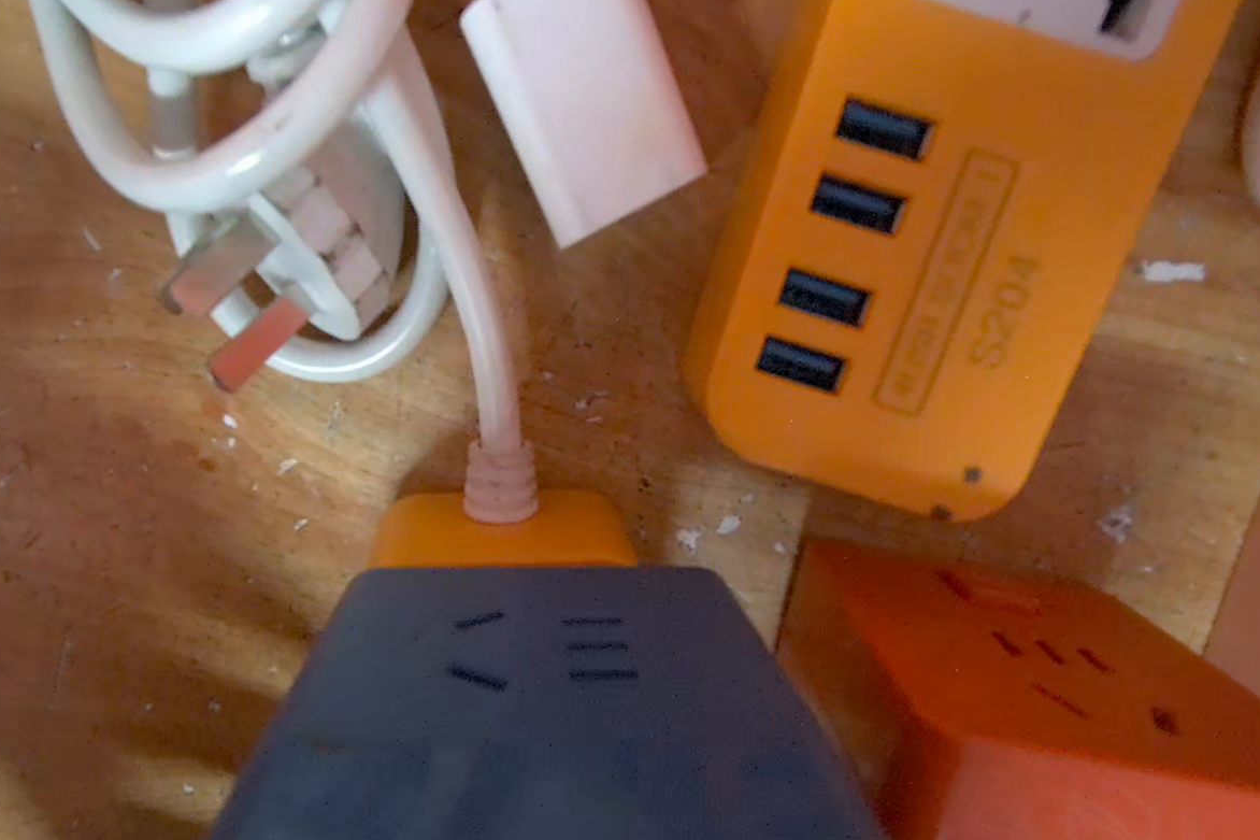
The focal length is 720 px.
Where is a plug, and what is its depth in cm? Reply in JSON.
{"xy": [564, 43], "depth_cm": 10.4}
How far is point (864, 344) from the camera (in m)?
0.10
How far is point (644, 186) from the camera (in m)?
0.11
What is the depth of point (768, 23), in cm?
12.1
